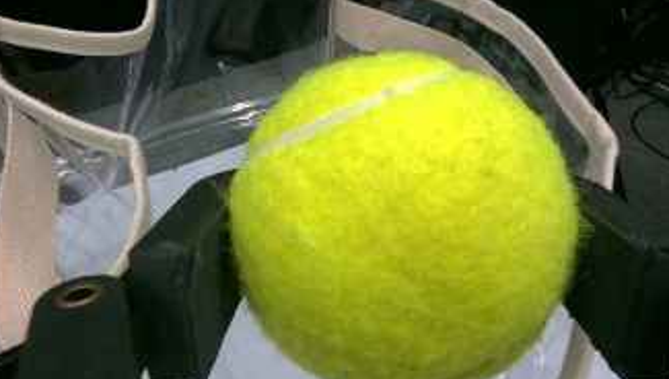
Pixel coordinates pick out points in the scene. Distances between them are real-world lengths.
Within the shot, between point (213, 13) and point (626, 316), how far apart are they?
27.1cm

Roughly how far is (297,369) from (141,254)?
10.17 inches

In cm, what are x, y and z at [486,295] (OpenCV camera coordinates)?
(2.3, 1.6, 6.7)

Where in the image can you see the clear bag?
[52, 132]

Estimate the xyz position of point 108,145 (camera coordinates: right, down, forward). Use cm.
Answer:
(-7.9, -1.6, 16.0)

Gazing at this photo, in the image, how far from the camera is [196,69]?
30.2 cm

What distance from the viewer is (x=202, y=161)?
403mm

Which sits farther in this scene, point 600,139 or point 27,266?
point 27,266

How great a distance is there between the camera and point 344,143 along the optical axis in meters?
0.068

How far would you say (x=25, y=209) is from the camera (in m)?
0.198

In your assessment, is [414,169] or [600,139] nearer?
[414,169]

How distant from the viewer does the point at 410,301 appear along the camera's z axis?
6.7cm

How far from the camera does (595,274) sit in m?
0.079

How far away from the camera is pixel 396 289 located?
0.218 ft

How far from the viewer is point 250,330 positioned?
0.317 meters

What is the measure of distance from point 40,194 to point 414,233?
202mm

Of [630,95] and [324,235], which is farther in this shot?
[630,95]
